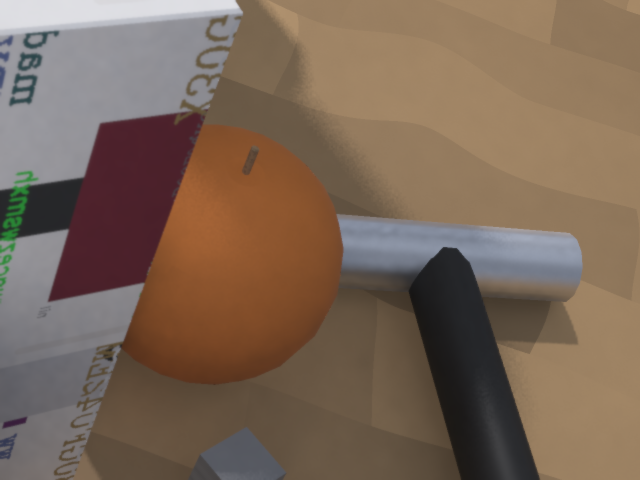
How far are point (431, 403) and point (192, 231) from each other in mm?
126

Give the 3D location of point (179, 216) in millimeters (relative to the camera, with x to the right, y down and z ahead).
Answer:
(-41, -7, 416)

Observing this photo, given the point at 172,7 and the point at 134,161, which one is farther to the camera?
the point at 134,161

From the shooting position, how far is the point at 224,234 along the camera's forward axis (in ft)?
1.36

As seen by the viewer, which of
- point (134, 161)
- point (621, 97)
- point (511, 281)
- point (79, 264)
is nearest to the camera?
point (134, 161)

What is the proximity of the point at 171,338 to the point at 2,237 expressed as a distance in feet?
0.37

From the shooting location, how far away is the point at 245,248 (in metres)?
0.42

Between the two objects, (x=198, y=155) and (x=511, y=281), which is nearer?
(x=198, y=155)

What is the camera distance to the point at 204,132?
441mm

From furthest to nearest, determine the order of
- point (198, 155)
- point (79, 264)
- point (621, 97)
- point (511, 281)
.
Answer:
point (621, 97), point (511, 281), point (198, 155), point (79, 264)

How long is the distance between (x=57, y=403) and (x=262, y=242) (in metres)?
0.08

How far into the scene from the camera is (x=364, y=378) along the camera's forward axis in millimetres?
492

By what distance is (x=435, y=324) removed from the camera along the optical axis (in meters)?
0.49

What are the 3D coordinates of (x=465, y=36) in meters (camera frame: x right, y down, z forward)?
(0.066, -0.093, 0.645)

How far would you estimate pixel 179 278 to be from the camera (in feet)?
1.36

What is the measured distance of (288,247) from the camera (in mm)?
423

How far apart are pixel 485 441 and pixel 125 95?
211 millimetres

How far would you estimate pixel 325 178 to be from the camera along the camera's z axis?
21.77 inches

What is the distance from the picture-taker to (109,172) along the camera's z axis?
12.44 inches

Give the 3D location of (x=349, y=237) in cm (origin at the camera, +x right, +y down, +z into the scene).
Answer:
(1.0, -0.1, 49.8)

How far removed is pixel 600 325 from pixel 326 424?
0.435 feet

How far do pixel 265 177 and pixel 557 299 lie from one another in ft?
0.52
